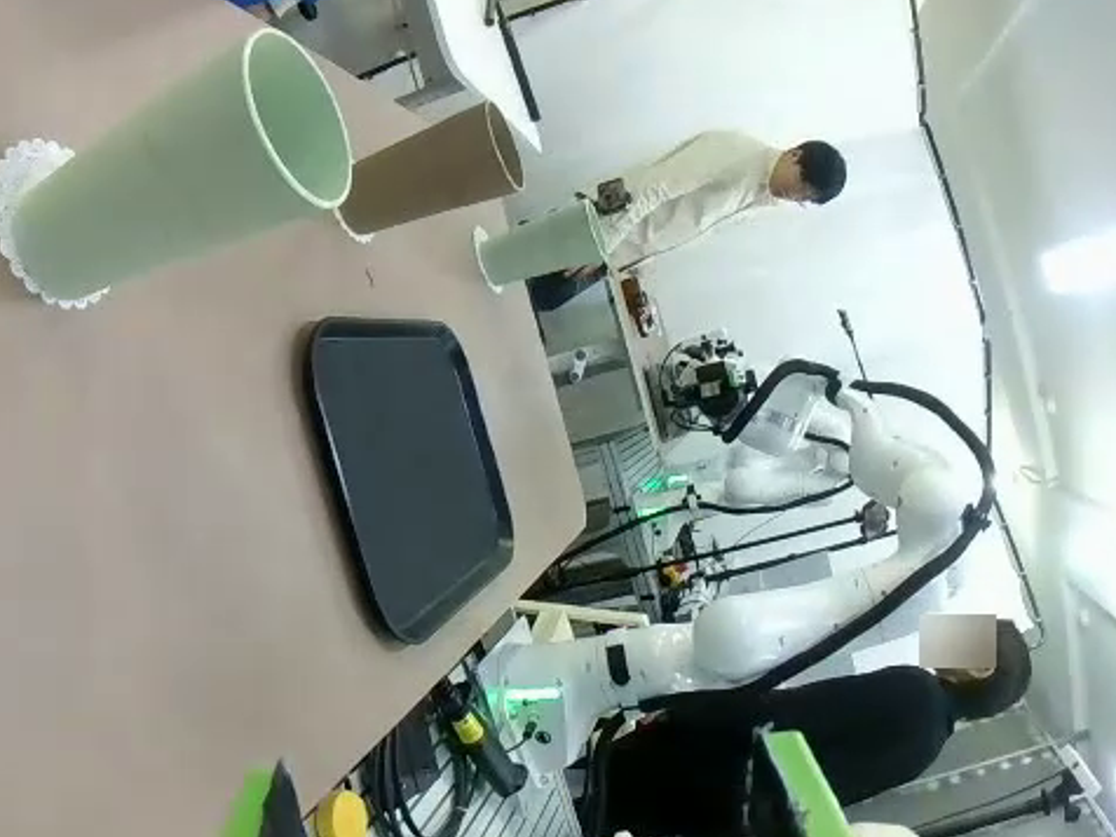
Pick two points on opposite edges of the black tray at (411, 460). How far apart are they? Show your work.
Real span ≈ 27.2 cm
Opposite edges: (371, 321), (454, 612)
Span in the image = √((454 - 371)² + (612 - 321)²) = 303 px
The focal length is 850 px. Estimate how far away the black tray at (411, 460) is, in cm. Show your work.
Distance from the camera = focal length × real span / span in the image = 850 × 27.2 / 303 = 76.3 cm
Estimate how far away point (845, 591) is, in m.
1.058
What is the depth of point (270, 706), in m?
0.472
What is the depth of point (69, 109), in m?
0.399
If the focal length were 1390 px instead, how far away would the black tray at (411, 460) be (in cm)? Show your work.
Distance from the camera = focal length × real span / span in the image = 1390 × 27.2 / 303 = 124.8 cm
